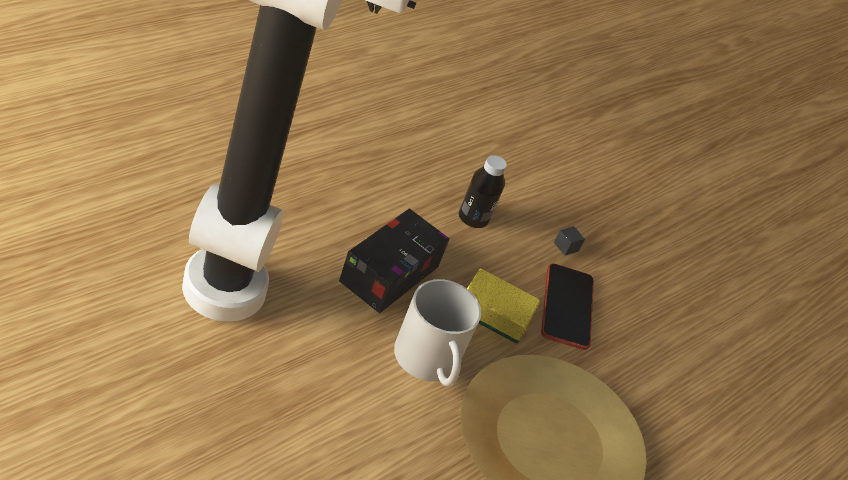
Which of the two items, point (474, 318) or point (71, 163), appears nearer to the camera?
point (474, 318)

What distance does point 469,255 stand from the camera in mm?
1533

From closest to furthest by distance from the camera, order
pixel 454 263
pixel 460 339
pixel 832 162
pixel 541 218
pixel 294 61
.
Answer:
pixel 294 61, pixel 460 339, pixel 454 263, pixel 541 218, pixel 832 162

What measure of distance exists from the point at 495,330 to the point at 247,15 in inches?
29.24

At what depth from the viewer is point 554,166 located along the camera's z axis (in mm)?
1734

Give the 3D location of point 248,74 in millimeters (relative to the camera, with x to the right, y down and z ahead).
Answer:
(-190, -179, 1135)

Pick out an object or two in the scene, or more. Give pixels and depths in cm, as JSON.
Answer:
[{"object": "phone", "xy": [568, 307], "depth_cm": 150.0}, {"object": "plate", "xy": [549, 423], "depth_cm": 134.9}]

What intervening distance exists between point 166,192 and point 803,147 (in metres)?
1.196

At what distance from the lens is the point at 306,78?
1.722 m

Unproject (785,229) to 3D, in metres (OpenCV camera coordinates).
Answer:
(0.614, -0.018, 1.782)

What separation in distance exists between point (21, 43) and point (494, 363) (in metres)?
0.870

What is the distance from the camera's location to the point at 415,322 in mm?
1300

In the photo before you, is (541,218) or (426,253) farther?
(541,218)

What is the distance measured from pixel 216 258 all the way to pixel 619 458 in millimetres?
565

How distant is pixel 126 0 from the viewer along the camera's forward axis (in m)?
1.740

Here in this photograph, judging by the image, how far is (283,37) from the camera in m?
1.092

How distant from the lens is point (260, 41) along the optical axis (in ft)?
3.626

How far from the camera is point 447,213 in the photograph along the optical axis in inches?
62.35
